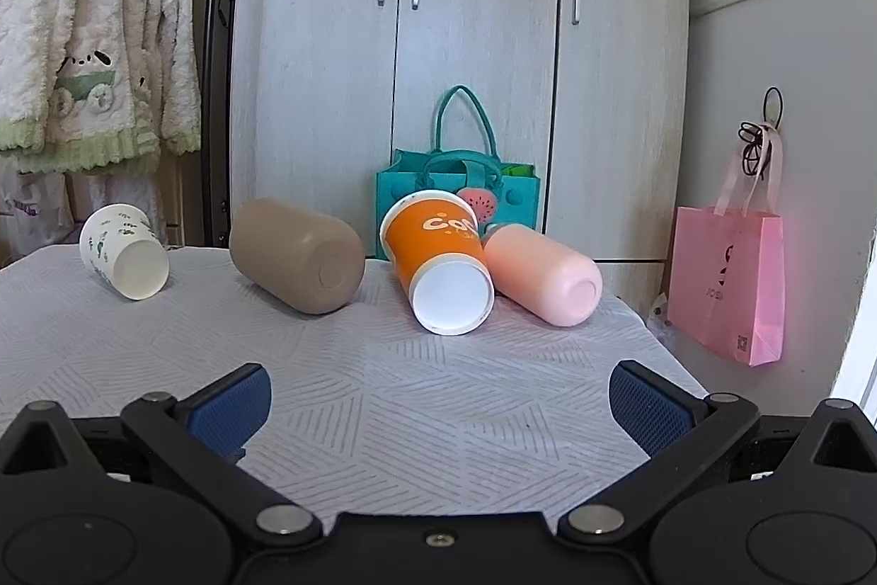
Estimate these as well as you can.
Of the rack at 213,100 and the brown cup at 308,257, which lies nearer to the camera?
brown cup
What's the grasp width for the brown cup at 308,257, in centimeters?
7.0
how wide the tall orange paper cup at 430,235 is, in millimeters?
66
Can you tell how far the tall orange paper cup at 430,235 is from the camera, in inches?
15.9
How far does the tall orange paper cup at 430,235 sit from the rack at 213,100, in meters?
0.952
